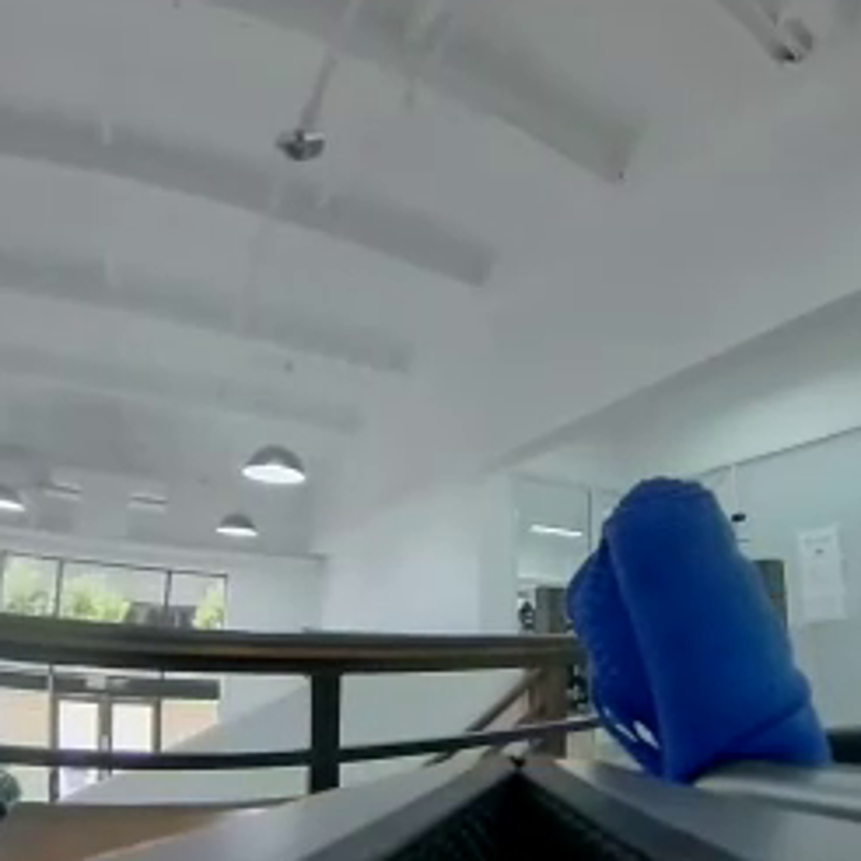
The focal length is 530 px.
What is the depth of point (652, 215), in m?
2.48
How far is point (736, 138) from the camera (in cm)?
205.4
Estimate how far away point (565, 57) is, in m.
2.10
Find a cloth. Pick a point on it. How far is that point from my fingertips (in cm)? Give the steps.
Where the fingertips would meet: pixel (535, 745), depth ≈ 11.0 cm
Cloth: pixel (691, 638), depth ≈ 12.4 cm
Forward = object depth - fingertip depth = 12.4 - 11.0 = 1.4 cm
Right of the fingertips ≈ 4.0 cm
Down from the fingertips ≈ -2.0 cm
Straight-line distance = √(forward² + right² + down²) = √(1.4² + 4.0² + (-2.0)²) = 4.7 cm
